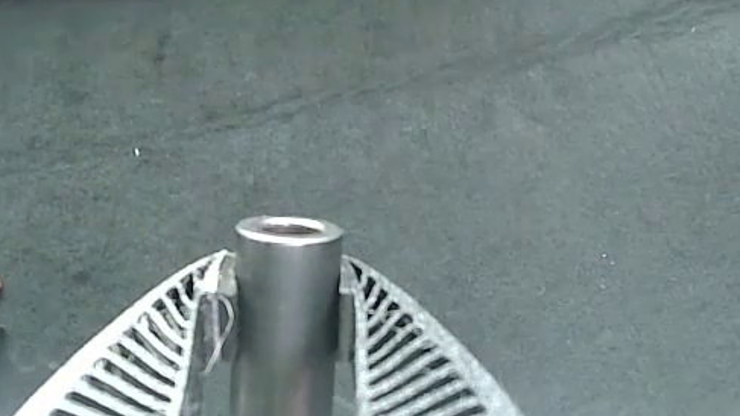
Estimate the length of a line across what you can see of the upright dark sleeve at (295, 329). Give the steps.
Physical size ≈ 2.0 cm
Edges: (236, 328), (340, 331)
Size in pixels = √((340 − 236)² + (331 − 328)²) = 104 px
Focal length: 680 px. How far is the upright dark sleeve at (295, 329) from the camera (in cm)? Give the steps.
Distance from the camera = focal length × physical size / size in pixels = 680 × 2.0 / 104 = 13.1 cm
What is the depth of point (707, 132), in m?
0.30
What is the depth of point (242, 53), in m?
0.36
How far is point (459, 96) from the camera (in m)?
0.33
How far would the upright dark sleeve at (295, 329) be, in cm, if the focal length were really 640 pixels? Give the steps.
Distance from the camera = focal length × physical size / size in pixels = 640 × 2.0 / 104 = 12.3 cm
